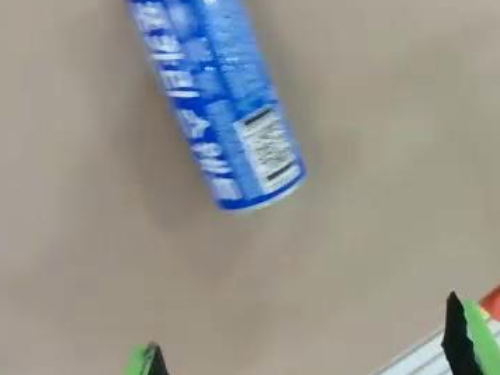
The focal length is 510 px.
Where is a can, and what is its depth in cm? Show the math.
Position in the image: (216, 79)
Edges: (169, 99), (265, 61)
Size in pixels = sqrt((265 - 169)^2 + (99 - 61)^2) = 103 px
Actual size ≈ 5.2 cm
Distance = focal length * actual size / size in pixels = 510 * 5.2 / 103 = 25.7 cm
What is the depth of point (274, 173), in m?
0.255
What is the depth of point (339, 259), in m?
0.335
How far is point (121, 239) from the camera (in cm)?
29.4
